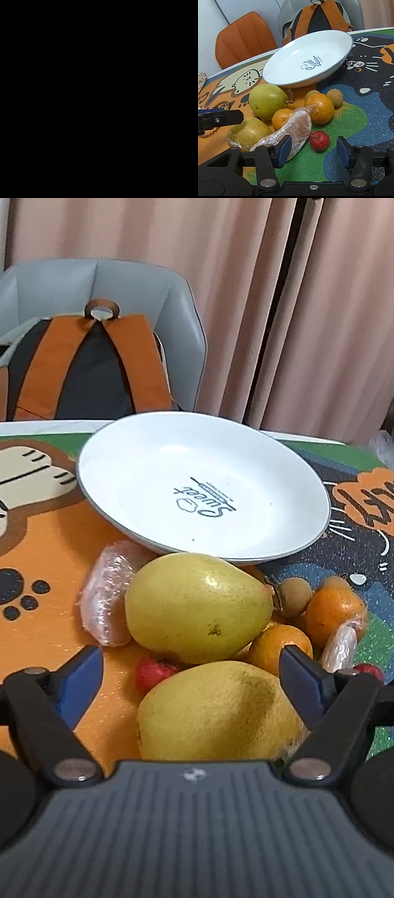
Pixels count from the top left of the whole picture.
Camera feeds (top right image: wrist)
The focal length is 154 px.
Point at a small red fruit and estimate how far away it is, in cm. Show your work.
Position in the image: (319, 138)
Opposite edges: (315, 131), (324, 151)
Size in pixels = √((324 - 315)² + (151 - 131)²) = 22 px
Physical size ≈ 2.8 cm
Depth = focal length × physical size / size in pixels = 154 × 2.8 / 22 = 19.6 cm
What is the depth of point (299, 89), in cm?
30.3
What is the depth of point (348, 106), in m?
0.233
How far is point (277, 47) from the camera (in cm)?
104.3
